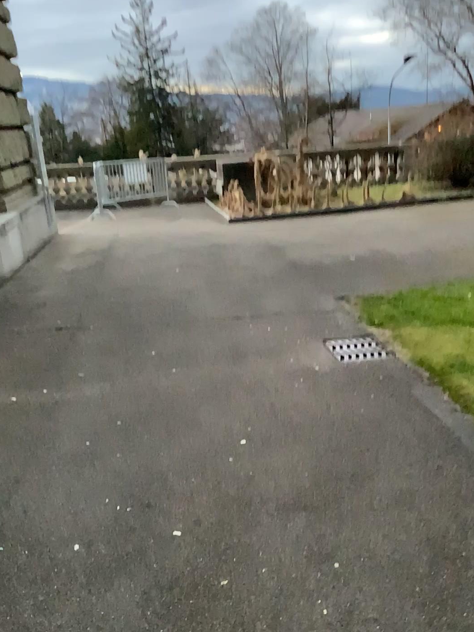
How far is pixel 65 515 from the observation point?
2.94 meters

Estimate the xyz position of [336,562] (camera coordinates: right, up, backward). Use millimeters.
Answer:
(351, -870, -2491)

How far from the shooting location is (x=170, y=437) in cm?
364

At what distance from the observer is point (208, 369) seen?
4.62 meters

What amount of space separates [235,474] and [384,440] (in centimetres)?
77

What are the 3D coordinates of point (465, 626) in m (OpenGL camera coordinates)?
(0.69, -0.94, -2.11)

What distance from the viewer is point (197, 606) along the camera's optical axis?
231 centimetres

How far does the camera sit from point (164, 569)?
2.53m

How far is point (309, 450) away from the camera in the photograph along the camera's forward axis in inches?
134

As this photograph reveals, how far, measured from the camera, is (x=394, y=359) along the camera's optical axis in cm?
457

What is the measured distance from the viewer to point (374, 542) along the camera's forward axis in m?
2.60

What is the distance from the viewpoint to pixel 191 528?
9.14ft

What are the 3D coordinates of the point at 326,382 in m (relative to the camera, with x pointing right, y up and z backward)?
(0.53, -0.40, -4.25)
